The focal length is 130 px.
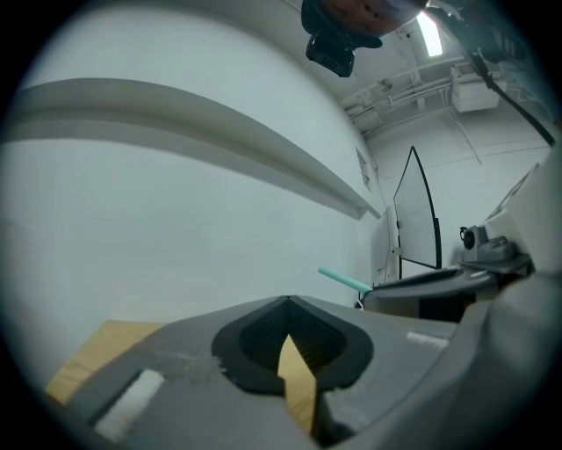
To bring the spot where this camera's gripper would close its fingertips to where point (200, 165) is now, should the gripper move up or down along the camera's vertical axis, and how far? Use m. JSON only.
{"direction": "up", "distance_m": 0.279}

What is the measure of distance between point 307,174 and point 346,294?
3.424 feet

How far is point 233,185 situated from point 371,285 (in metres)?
1.57

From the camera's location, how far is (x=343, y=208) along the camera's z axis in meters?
1.15

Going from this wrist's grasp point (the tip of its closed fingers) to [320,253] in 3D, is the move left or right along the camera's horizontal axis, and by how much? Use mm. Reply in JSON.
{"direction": "right", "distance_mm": 235}

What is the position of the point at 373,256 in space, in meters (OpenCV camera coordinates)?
(1.028, 0.340, 1.302)

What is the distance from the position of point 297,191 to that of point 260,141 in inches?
13.25

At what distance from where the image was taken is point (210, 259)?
16.46 inches

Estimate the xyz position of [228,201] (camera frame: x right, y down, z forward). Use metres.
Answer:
(-0.207, -0.094, 0.487)

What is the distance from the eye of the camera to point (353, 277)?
1.15 meters

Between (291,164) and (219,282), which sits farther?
(291,164)

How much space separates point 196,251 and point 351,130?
2.13 m

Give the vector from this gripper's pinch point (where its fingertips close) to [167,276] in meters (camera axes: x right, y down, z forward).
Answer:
(-0.365, 0.103, 0.211)

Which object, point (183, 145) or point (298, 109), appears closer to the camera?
point (183, 145)

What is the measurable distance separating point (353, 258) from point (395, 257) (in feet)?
3.05

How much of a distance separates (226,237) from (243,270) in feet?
0.47

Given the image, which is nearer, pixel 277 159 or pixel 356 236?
pixel 277 159

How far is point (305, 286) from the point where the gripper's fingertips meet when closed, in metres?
0.67

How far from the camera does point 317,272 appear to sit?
2.570 ft

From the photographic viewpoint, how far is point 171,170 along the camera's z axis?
35.7 centimetres

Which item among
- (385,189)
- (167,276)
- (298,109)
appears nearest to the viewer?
(167,276)

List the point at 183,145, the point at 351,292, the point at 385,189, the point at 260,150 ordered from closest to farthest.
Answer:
the point at 183,145, the point at 260,150, the point at 351,292, the point at 385,189

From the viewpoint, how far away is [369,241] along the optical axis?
50.07 inches

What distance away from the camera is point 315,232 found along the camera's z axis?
81.7cm

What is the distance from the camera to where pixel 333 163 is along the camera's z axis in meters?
0.80

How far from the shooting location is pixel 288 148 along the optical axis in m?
0.58

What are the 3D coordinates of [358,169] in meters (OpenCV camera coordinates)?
(0.793, -0.591, 1.203)
